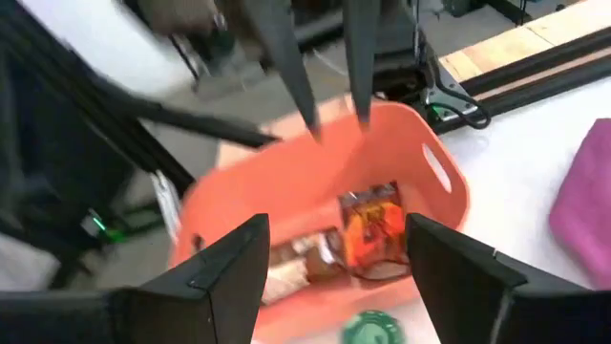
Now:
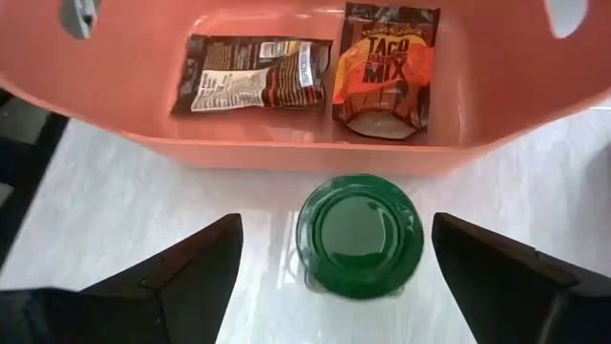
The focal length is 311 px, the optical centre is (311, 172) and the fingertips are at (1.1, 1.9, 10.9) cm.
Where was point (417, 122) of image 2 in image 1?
[406, 259]
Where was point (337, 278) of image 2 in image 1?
out of view
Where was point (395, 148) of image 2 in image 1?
[397, 284]
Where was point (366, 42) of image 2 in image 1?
[358, 217]
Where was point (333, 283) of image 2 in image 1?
out of view
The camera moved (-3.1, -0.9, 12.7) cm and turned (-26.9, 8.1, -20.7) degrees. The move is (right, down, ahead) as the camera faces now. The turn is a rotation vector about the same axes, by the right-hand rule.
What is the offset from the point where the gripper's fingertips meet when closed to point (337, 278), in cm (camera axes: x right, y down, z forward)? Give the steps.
Same point in image 1: out of view, so can't triangulate
Estimated depth: about 9.9 cm
Right of the camera = (x - centre x) * depth / focal length = (337 - 311) * 9.9 / 311 = 0.8 cm
Down from the camera = (y - centre y) * depth / focal length = (278 - 172) * 9.9 / 311 = 3.4 cm
Offset = (right, down, depth) - fingertips = (0.8, 3.4, 9.9) - (1.1, 1.9, 10.9) = (-0.3, 1.5, -1.0) cm
Is that point where the fingertips would close? maybe
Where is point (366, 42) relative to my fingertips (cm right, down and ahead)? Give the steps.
Same point in image 1: (358, 217)
Lens distortion: small
Without the rotation = (358, 217) rotated by (26.9, -8.1, 20.7) degrees = (322, 77)
Parallax in x = 322 - 366 = -44 px
Pixels from centre = 322 - 311 = 11 px
Depth = (focal length * move right - pixels from centre * move ahead) / parallax = (311 * (-3.1) - 11 * 12.7) / (-44) = (-964.1 - 139.7) / (-44) = -1103.8 / (-44) = 25.1 cm
Right of the camera = (x - centre x) * depth / focal length = (366 - 311) * 25.1 / 311 = 4.4 cm
Down from the camera = (y - centre y) * depth / focal length = (42 - 172) * 25.1 / 311 = -10.5 cm
Offset = (right, down, depth) - fingertips = (4.4, -10.5, 25.1) - (1.1, 1.9, 10.9) = (3.3, -12.4, 14.2) cm
Is that point where the fingertips would close? no
